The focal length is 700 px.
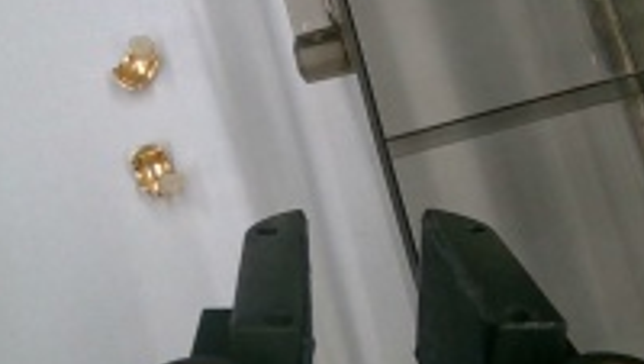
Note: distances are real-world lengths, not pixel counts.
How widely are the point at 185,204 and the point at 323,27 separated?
0.066 m

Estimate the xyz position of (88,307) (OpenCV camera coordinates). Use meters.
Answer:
(-0.063, 0.034, 0.184)

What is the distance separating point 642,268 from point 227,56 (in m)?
0.130

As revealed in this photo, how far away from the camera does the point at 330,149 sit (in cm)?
19.6

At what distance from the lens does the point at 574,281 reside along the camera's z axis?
19.1cm

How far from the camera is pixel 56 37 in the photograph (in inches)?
7.85

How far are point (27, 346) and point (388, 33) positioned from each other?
0.132 m

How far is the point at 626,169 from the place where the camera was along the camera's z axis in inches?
7.81

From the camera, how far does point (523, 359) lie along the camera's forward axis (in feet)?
0.236

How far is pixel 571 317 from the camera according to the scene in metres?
0.189

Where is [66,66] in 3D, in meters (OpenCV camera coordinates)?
(-0.073, -0.033, 0.198)

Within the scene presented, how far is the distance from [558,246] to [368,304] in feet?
0.180

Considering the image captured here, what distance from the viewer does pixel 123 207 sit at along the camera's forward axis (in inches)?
7.49

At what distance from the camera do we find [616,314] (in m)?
0.190

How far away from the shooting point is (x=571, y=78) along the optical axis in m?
0.203

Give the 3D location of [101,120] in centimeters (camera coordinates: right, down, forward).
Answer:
(-6.2, -1.7, 19.5)

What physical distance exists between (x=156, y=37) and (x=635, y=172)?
14.1 centimetres

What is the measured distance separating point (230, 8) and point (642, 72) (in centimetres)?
11.8
